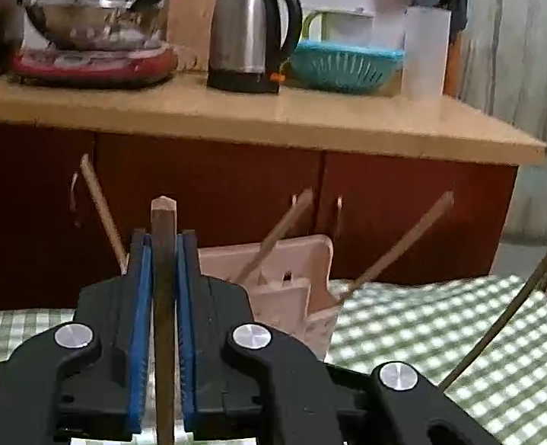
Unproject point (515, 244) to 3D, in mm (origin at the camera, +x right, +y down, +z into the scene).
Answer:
(1017, 138, 1781)

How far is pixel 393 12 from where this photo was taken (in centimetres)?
116.9

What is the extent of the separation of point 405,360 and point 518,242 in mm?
1542

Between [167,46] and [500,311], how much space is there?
88.8 cm

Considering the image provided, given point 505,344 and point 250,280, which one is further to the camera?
point 505,344

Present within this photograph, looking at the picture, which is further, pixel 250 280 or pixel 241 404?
pixel 250 280

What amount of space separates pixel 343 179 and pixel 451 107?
16.77 inches

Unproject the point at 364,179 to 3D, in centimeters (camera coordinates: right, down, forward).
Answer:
(14.9, -6.5, 75.2)

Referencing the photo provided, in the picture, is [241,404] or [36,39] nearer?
[241,404]

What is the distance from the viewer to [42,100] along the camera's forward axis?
0.69 m

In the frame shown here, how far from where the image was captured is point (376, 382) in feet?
0.24

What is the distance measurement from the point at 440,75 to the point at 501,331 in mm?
668

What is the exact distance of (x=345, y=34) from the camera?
1003 millimetres

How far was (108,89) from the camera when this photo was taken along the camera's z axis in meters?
0.79

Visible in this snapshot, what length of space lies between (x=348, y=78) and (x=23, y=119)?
0.67 m

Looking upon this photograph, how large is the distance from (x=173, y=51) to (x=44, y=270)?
0.59m

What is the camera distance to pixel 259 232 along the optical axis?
2.571ft

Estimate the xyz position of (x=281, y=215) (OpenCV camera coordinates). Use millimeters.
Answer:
(14, -12, 773)

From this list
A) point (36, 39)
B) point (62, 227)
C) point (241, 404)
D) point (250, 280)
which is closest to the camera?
point (241, 404)

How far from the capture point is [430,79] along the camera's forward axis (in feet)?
3.36

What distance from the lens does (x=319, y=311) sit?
40.0 centimetres

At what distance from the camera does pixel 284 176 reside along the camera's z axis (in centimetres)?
74.5

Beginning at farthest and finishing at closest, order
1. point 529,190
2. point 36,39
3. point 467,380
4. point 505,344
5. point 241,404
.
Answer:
point 529,190
point 36,39
point 505,344
point 467,380
point 241,404
